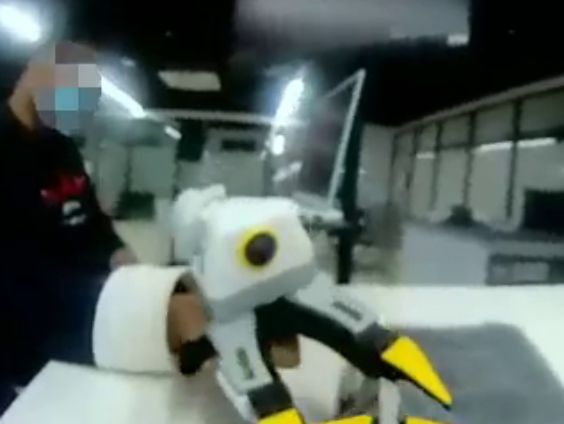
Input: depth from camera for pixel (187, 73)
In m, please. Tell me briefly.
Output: The camera is 4.39m from pixel (187, 73).
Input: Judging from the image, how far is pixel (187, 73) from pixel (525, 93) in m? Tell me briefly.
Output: They're about 4.11m apart.
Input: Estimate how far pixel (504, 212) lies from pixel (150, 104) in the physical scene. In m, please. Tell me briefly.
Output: That's roughly 4.56m.
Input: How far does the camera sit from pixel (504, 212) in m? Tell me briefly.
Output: Maybe 3.99m.
